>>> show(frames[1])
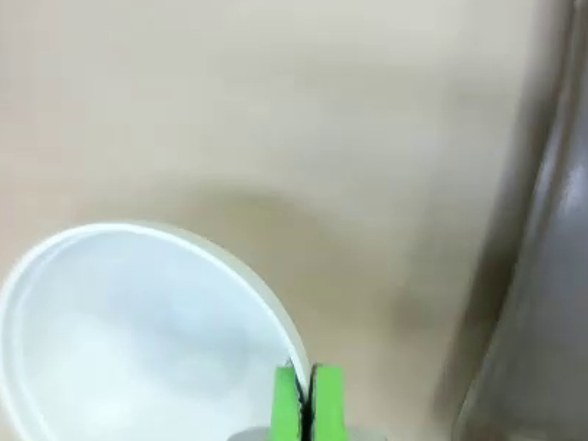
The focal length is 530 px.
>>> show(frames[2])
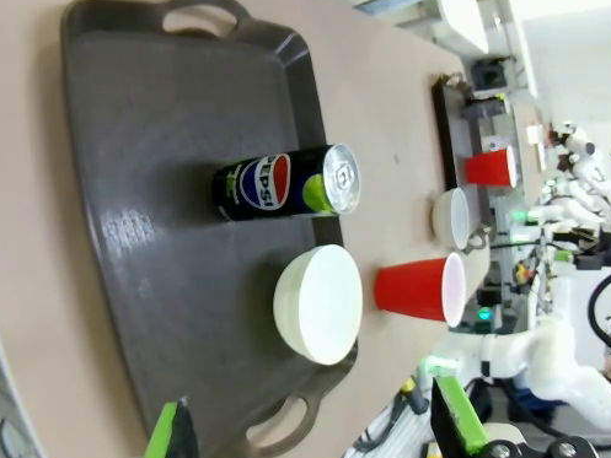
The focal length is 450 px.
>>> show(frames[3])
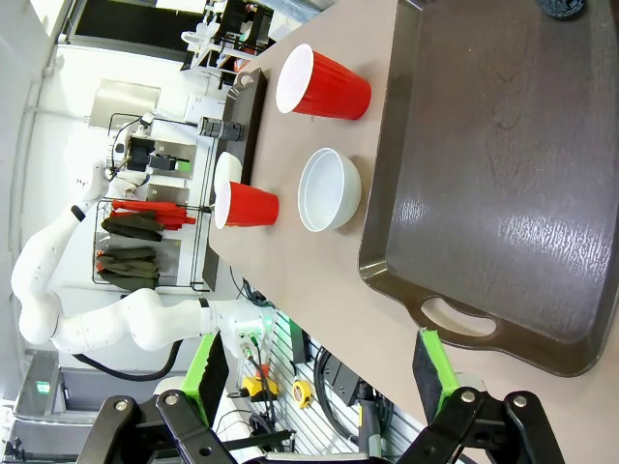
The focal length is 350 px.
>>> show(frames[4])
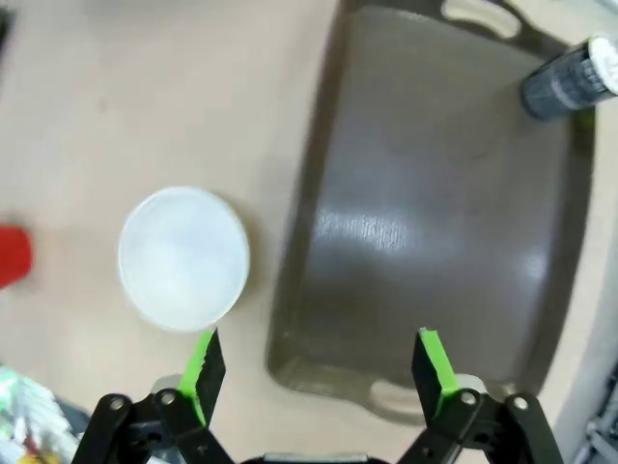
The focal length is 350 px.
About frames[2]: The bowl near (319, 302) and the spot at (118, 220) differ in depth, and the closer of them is the spot at (118, 220).
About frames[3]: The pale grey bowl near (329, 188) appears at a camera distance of 20in.
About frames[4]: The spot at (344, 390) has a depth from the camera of 12in.
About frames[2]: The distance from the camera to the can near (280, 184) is 12in.
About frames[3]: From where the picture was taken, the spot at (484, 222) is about 12in away.
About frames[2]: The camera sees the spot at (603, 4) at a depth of 112in.
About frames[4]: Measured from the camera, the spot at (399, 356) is 12in away.
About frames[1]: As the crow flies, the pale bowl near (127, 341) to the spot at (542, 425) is 8in.
